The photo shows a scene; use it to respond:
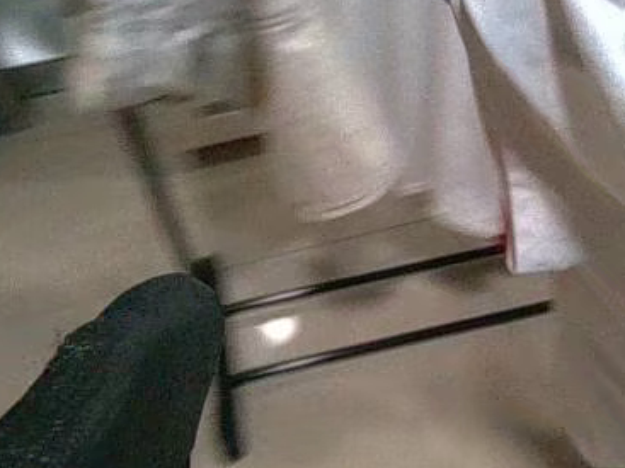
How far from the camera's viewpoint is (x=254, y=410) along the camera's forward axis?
0.91m

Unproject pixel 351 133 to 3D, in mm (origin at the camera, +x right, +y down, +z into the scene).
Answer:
(36, -91, 636)

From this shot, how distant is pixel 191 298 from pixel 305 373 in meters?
0.87

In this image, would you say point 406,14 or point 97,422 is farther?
point 406,14

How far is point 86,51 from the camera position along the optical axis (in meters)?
0.57

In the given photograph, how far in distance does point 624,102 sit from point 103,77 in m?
0.44

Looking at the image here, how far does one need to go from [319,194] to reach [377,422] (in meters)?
0.36

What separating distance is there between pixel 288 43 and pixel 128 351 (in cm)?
52.3

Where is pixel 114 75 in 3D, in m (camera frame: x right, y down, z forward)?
(-0.160, -0.129, 0.592)

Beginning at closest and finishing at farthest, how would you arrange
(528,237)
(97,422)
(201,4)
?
(97,422) → (528,237) → (201,4)

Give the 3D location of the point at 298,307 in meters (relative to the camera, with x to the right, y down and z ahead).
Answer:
(-0.019, 0.110, 1.030)

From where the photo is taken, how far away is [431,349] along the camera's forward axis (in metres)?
0.95

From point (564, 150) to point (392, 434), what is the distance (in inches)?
24.29

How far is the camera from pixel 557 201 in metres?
0.37

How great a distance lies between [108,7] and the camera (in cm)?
54.4

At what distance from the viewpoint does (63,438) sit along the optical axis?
0.06m

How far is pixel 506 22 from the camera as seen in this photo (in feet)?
1.03

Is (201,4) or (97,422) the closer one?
(97,422)

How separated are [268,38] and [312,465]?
53.1 centimetres

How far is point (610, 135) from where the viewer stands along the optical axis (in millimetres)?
286

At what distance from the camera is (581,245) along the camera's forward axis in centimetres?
37.3

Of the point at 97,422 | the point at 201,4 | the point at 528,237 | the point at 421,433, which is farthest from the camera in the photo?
the point at 421,433

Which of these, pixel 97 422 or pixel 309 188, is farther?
pixel 309 188
